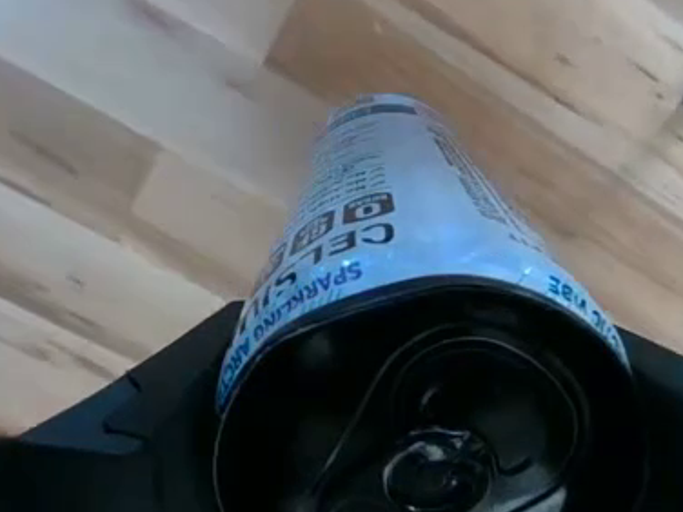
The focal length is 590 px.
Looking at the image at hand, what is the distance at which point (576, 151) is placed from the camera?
220 mm

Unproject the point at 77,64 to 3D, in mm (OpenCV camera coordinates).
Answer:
(-96, -70, 215)

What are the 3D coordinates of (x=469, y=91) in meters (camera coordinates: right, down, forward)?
(0.048, -0.061, 0.214)

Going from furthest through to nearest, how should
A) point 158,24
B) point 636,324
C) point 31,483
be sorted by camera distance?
point 636,324 → point 158,24 → point 31,483

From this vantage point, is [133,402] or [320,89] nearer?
[133,402]

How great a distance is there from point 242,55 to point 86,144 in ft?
0.22

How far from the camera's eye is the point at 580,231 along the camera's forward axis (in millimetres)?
230

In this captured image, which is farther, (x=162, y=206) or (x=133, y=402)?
(x=162, y=206)

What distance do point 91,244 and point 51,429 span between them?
18.7cm

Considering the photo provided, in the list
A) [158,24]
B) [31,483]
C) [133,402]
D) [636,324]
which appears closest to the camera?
[31,483]

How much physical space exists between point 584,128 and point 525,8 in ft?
0.16

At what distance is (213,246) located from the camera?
0.772ft

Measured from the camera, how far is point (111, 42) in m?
0.21

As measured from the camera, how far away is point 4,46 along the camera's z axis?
213 millimetres

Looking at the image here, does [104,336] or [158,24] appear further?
[104,336]

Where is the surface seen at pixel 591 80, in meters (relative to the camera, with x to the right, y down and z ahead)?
(0.093, -0.065, 0.212)

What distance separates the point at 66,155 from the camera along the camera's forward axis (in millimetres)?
225

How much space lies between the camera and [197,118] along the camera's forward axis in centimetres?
22.0

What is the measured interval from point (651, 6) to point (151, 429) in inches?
8.67

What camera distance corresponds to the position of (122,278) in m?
0.24

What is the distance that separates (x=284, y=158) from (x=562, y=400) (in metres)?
0.17

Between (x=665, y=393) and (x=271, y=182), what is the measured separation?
0.568 ft

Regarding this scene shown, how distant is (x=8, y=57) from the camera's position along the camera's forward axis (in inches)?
8.43
